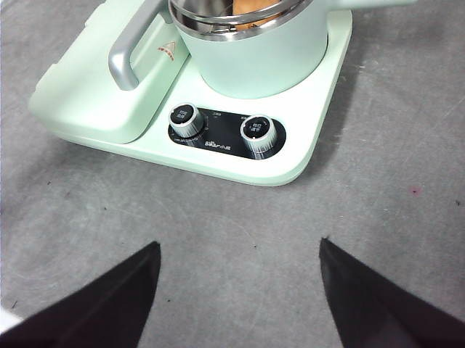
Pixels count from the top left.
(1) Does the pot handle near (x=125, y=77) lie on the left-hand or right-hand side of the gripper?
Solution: left
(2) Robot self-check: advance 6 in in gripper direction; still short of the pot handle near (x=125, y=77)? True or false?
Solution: True
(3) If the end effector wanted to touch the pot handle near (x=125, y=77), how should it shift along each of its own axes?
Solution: 4.8 in left / 1.6 in up / 10.4 in forward
